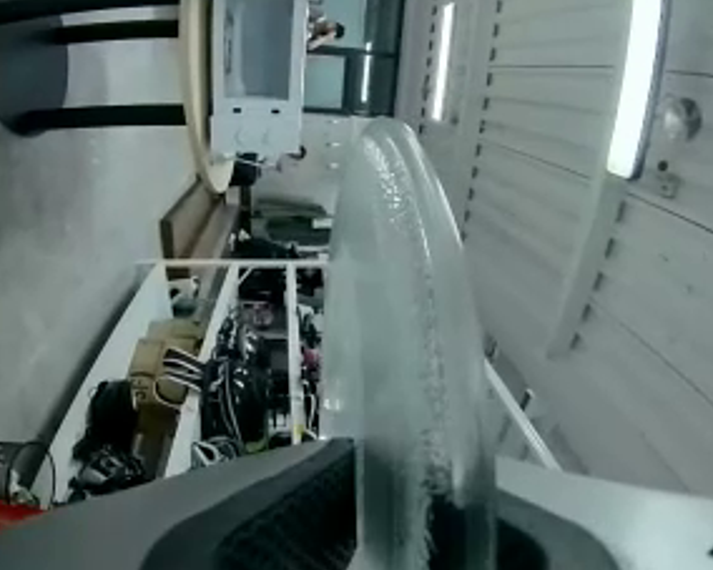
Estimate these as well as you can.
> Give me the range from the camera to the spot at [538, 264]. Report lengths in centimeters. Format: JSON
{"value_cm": 316.6}
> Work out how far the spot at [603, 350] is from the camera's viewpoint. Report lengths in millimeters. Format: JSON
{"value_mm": 2439}
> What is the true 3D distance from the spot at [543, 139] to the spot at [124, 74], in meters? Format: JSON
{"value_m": 3.270}
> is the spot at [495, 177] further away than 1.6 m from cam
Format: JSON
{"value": true}
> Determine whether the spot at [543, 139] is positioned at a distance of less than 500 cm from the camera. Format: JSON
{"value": true}
